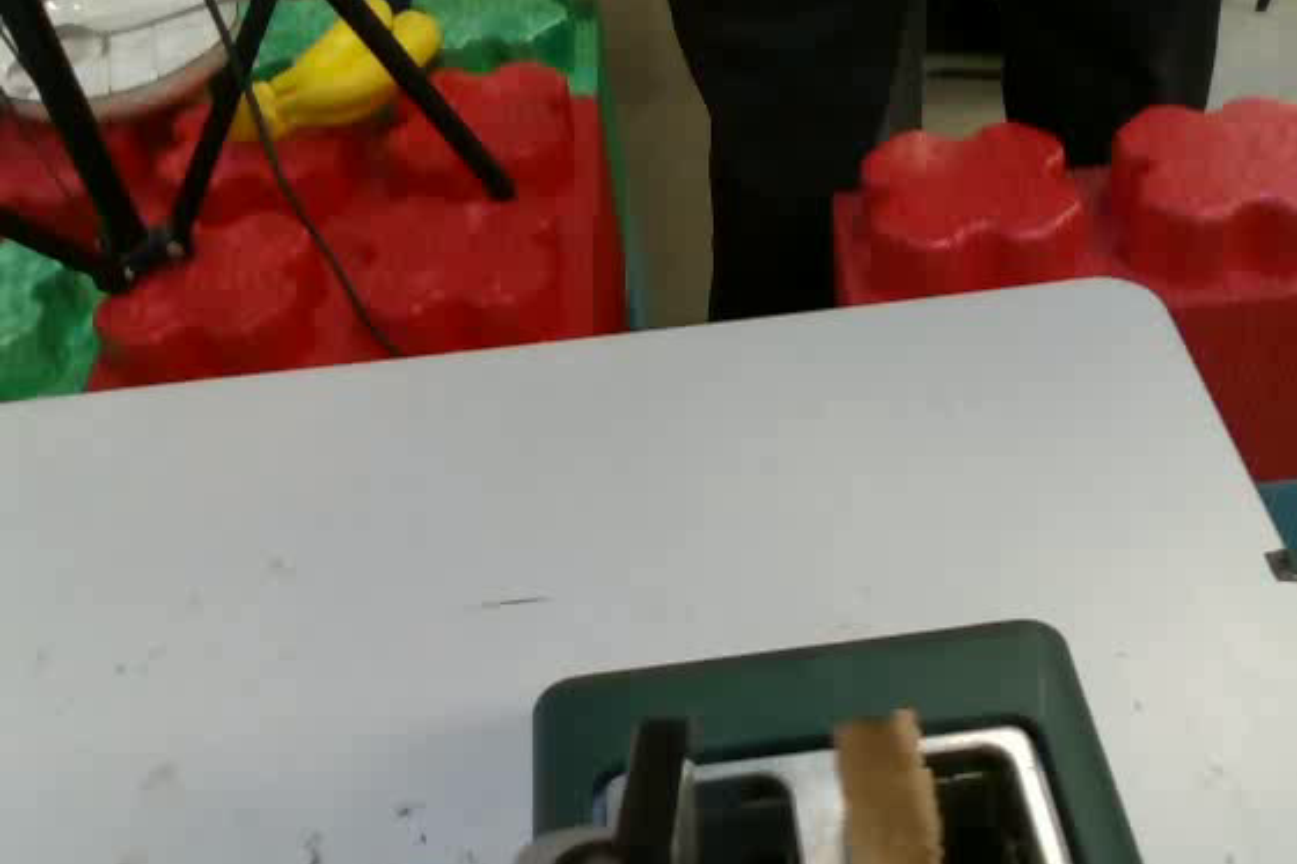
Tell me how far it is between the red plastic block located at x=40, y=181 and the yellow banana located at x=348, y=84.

I get 208 mm.

